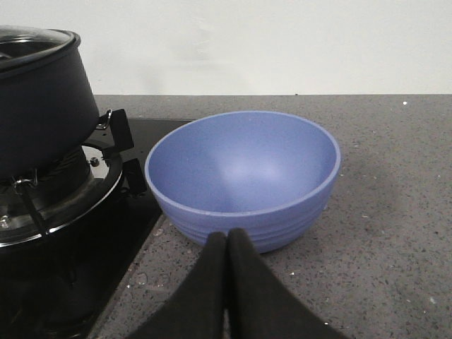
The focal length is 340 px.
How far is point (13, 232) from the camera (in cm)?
30.2
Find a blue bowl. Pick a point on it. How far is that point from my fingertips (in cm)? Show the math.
Where the fingertips would meet: pixel (230, 256), depth ≈ 11.7 cm
Blue bowl: pixel (241, 179), depth ≈ 33.1 cm
Forward = object depth - fingertip depth = 33.1 - 11.7 = 21.4 cm
Right of the fingertips ≈ 1.2 cm
Down from the fingertips ≈ -1.6 cm
Straight-line distance = √(forward² + right² + down²) = √(21.4² + 1.2² + (-1.6)²) = 21.5 cm
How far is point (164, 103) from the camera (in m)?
0.553
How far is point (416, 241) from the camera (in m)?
0.266
